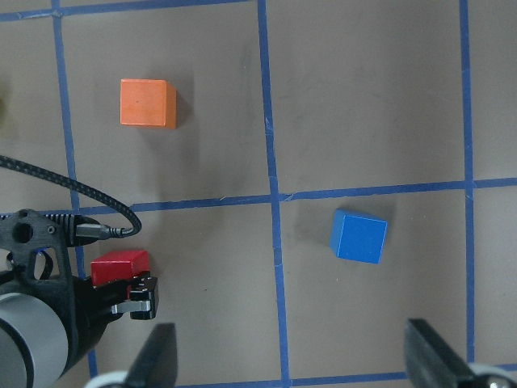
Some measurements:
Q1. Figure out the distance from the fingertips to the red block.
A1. My estimate: 309 mm.

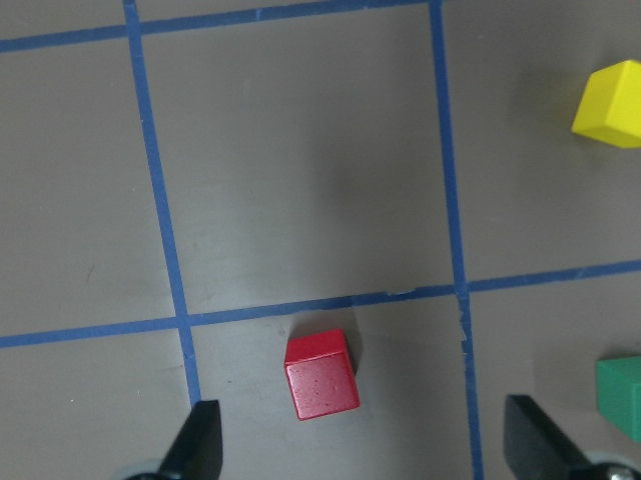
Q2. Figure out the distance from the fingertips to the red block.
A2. My estimate: 198 mm.

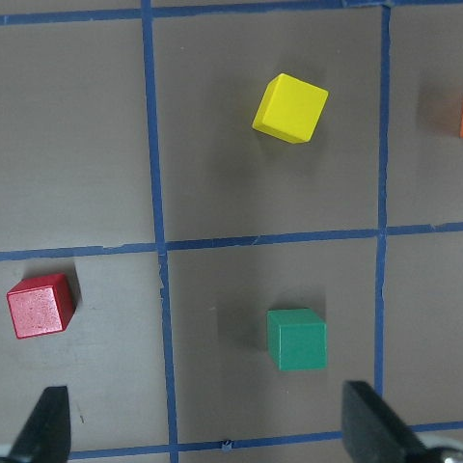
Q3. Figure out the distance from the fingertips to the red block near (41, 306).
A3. My estimate: 311 mm.

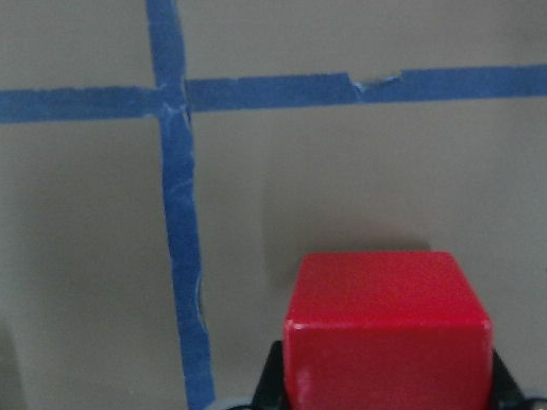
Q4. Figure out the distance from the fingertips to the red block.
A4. My estimate: 51 mm.

